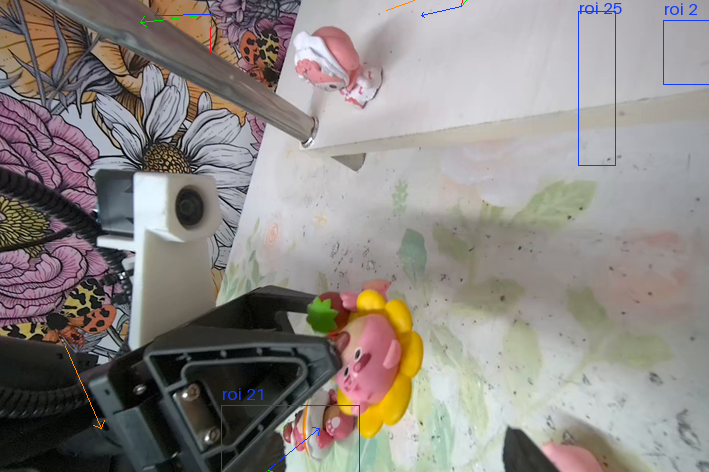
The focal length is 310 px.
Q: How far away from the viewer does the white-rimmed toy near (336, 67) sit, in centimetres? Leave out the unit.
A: 22
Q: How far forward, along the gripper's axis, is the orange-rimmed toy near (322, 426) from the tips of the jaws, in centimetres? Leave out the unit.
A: 12
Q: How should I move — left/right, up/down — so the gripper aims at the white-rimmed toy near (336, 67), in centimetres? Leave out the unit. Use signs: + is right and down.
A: -4, -11
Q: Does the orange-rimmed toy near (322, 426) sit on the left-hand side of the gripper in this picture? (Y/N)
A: Y.
